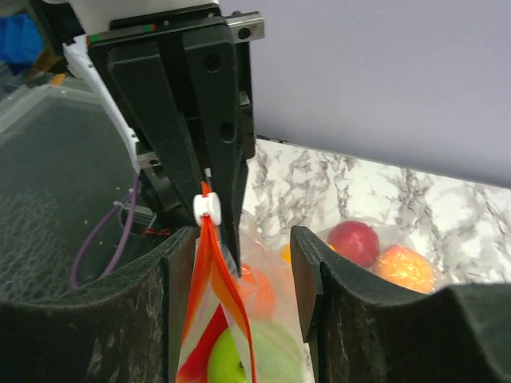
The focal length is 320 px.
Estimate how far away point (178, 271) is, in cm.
11.0
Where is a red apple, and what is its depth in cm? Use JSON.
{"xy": [354, 239], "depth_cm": 44.5}
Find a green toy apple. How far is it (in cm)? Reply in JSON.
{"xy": [224, 362], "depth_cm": 23.0}
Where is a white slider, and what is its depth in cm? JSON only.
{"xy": [206, 207], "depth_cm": 14.7}
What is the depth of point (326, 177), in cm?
61.4
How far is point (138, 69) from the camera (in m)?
0.125
